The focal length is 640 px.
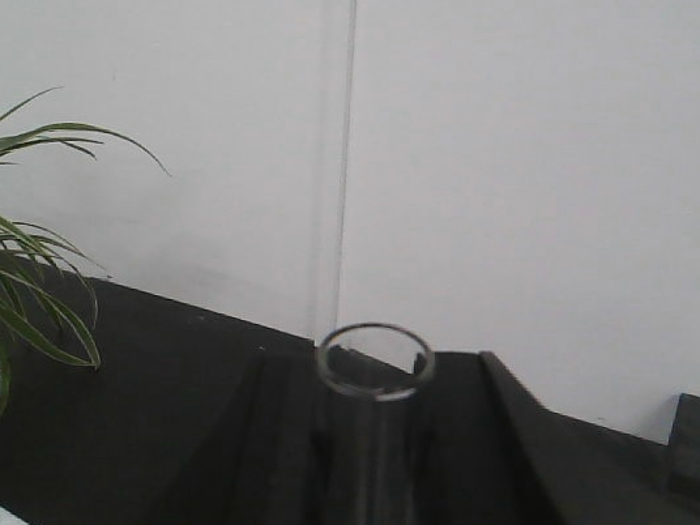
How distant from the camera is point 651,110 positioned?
2.129ft

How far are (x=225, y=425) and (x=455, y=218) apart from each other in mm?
698

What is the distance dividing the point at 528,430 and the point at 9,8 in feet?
3.819

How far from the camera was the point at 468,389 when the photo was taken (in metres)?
0.102

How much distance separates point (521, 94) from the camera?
702 mm

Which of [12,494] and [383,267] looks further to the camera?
[383,267]

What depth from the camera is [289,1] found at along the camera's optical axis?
2.607 feet

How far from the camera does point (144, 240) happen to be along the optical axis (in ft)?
3.339

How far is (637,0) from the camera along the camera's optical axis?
0.628 metres

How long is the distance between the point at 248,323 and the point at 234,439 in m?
0.877

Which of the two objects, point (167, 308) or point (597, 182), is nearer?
point (597, 182)

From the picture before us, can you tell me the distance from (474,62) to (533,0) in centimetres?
8.8

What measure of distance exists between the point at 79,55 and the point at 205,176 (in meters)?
0.281

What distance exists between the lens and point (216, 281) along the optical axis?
974mm

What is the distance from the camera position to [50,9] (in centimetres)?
97.9

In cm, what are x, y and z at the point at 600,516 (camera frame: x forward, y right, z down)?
(7.1, 2.7, 2.7)

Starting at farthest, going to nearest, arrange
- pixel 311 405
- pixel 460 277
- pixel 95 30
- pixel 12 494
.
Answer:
pixel 95 30, pixel 460 277, pixel 12 494, pixel 311 405

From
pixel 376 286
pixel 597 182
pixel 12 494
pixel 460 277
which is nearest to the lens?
pixel 12 494

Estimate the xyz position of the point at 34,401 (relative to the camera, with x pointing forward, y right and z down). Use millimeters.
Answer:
(739, -349, 154)

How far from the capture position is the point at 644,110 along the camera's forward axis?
2.136 feet

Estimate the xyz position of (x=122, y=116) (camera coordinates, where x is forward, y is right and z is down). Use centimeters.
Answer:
(97.0, -34.2, -21.9)

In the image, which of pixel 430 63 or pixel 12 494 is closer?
pixel 12 494

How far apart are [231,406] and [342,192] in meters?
0.740
